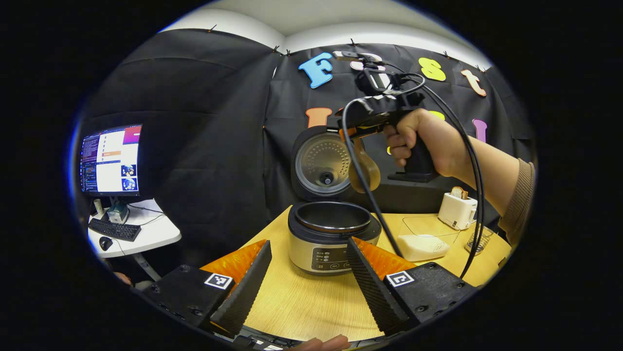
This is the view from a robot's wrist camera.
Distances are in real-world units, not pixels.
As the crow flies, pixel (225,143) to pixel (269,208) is 20 inches.
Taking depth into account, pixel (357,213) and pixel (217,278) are 13 inches apart.
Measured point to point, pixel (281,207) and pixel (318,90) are 33 inches apart.
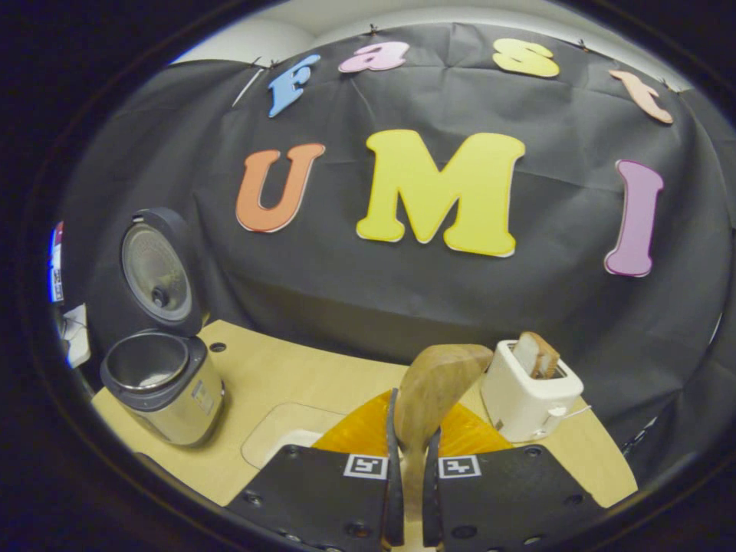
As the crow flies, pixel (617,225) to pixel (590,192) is 4 inches.
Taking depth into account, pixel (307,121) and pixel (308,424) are 35 inches apart.
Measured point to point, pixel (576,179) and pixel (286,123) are 33 inches apart.
